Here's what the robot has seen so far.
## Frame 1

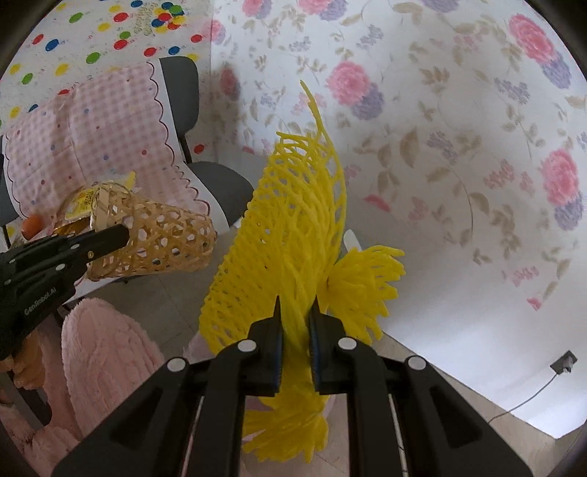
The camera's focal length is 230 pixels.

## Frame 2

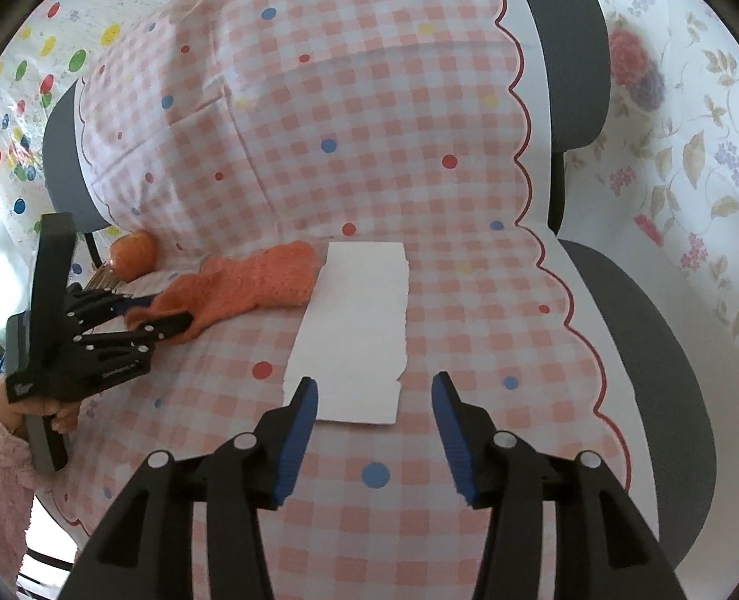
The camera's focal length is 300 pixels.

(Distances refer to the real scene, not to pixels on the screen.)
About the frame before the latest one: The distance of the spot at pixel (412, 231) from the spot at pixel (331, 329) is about 0.47 m.
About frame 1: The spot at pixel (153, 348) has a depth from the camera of 0.27 m.
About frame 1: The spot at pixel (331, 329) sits 0.08 m from the camera.
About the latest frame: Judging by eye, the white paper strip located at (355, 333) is 0.21 m from the camera.
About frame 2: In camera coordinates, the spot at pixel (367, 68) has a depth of 0.21 m.
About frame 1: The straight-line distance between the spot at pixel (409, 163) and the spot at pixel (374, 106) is 0.14 m.
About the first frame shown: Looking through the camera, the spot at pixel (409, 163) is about 0.40 m away.
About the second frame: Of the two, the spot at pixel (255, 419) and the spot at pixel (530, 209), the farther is the spot at pixel (530, 209).
